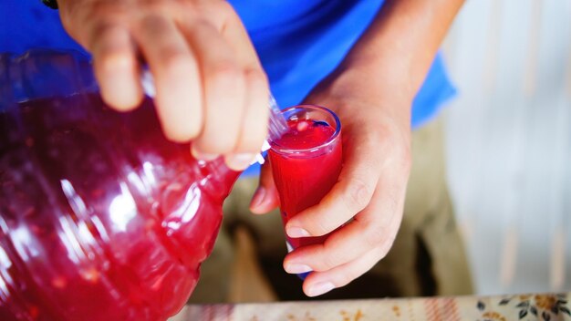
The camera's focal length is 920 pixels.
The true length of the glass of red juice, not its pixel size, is 4.3 inches.
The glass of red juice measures 1.8 inches across.
